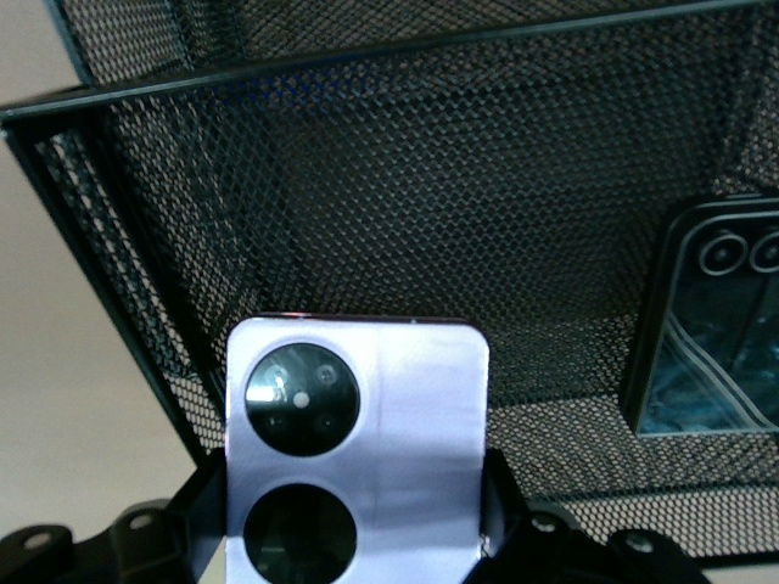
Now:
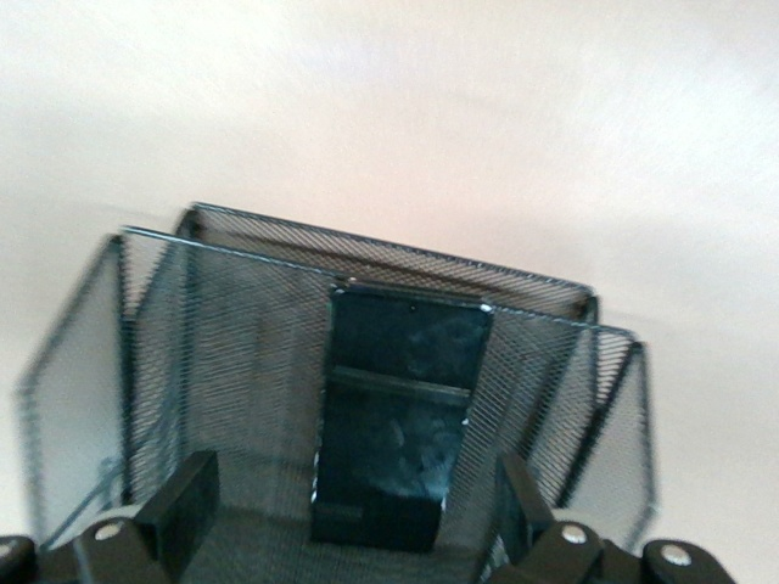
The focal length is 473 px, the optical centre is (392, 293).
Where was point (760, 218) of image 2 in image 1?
out of view
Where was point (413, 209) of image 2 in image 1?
out of view
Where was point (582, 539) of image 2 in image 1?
on the gripper
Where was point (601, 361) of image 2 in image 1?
out of view
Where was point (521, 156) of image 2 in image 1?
out of view
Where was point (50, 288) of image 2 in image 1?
out of view
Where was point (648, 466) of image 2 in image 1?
out of view
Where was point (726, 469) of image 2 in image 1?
out of view
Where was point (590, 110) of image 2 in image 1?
out of view
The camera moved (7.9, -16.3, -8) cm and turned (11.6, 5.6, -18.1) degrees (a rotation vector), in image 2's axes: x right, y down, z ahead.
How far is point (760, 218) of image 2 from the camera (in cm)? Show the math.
In image 1: out of view, so can't triangulate
Depth: about 26.5 cm
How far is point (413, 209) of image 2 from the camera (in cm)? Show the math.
In image 1: out of view, so can't triangulate
Depth: about 26.9 cm
